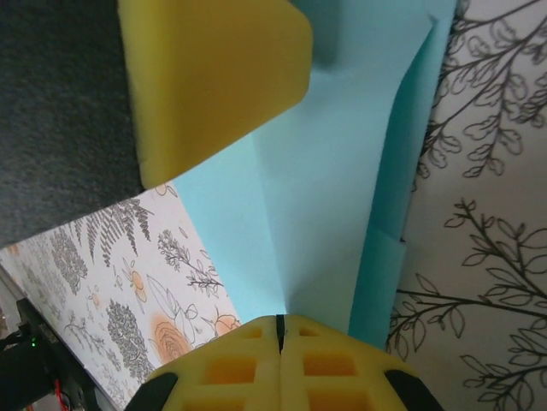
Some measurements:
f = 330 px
[request] If I drew a straight line from the spot at pixel (402, 157) to the paper at (324, 197), how long would it be (cm)? Format: JSON
[reply] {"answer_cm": 2.1}
[request] Estimate, in the real 3D scene, the distance from the spot at pixel (44, 289) to the spot at pixel (297, 187). Answer in cm. Format: JSON
[reply] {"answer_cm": 35.7}
[request] In terms of depth, which comes first from the camera: the spot at pixel (85, 30) or the paper at (324, 197)? Format: JSON
[reply] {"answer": "spot at pixel (85, 30)"}
[request] Checking: how far is the spot at pixel (44, 289) from my camera right now (cm)? Format: JSON
[reply] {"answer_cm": 33.5}
